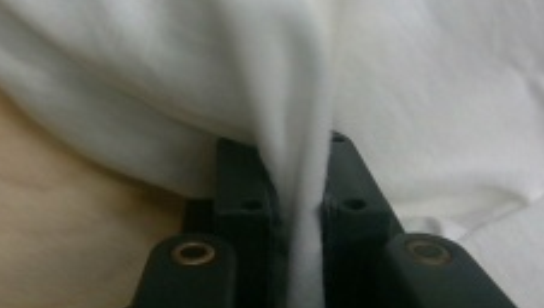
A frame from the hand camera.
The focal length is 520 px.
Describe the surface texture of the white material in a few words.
soft, with folds and wrinkles
What distance is the spot at pixel column 263, row 44 from the camera at in cm?
9.3 centimeters
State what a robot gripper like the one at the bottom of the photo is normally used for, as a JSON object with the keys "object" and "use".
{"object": "robot gripper", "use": "grasping and holding objects"}
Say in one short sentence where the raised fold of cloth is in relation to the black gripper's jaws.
The raised fold of cloth is between the two black jaws of the gripper.
